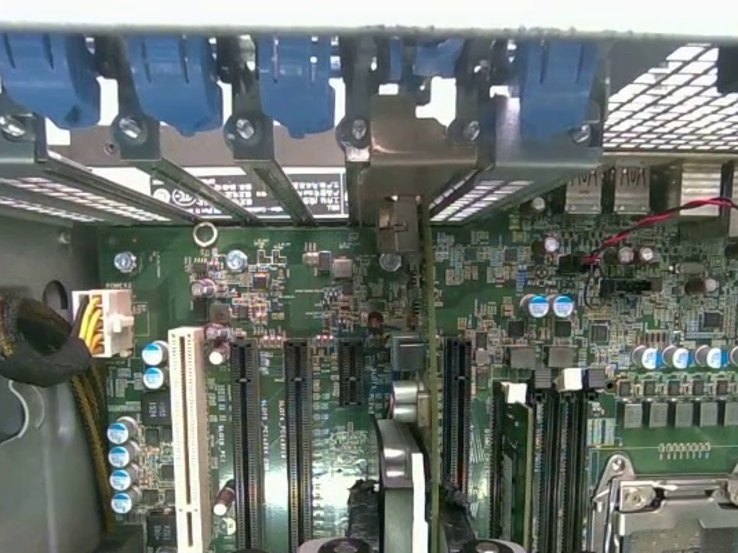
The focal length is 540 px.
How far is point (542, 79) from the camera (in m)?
0.09
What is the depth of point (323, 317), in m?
0.21
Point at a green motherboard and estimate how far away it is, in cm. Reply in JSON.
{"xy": [297, 305], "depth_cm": 21.1}
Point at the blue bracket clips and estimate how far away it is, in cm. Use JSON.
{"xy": [174, 76], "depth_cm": 8.4}
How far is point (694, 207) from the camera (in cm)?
16.9
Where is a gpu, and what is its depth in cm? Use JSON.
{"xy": [403, 510], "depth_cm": 12.8}
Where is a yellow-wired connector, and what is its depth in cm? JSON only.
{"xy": [102, 319], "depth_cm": 18.5}
